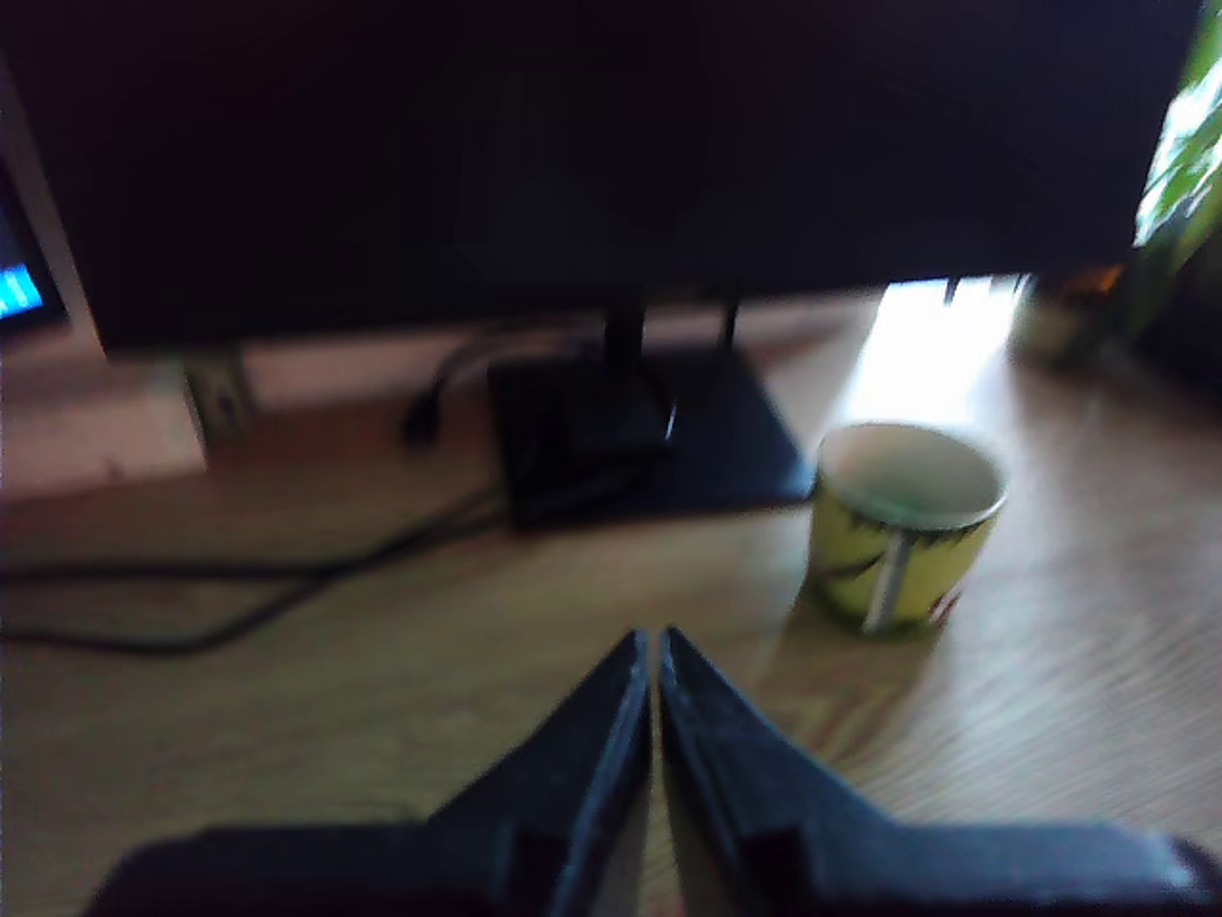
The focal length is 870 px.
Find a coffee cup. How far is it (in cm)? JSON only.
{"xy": [904, 530], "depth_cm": 36.5}
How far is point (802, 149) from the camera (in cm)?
41.5
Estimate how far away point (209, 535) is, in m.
0.461
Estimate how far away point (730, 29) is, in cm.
37.7
